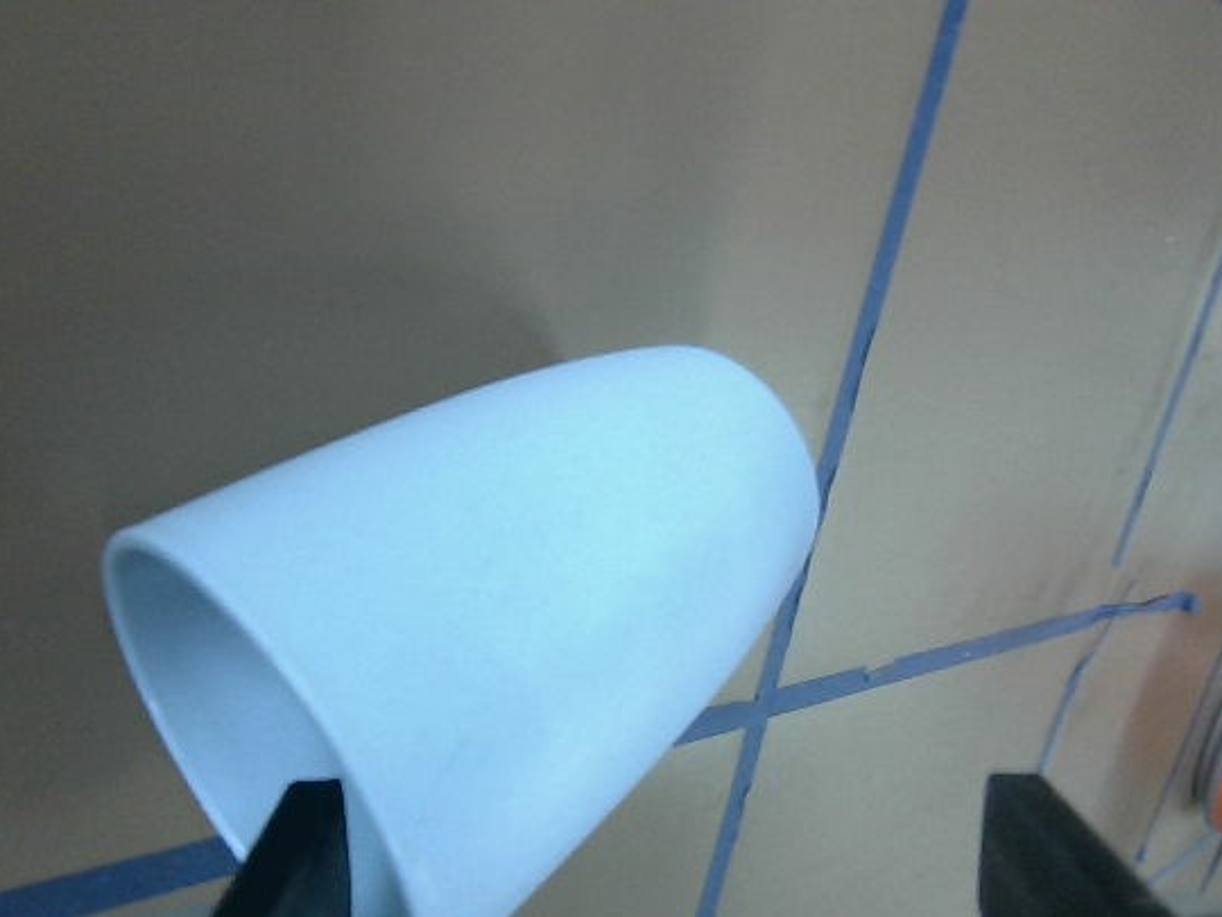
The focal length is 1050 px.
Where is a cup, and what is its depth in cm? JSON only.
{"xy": [521, 680], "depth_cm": 14.3}
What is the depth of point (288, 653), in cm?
12.6
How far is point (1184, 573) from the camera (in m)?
0.636
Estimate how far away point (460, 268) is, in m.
0.186
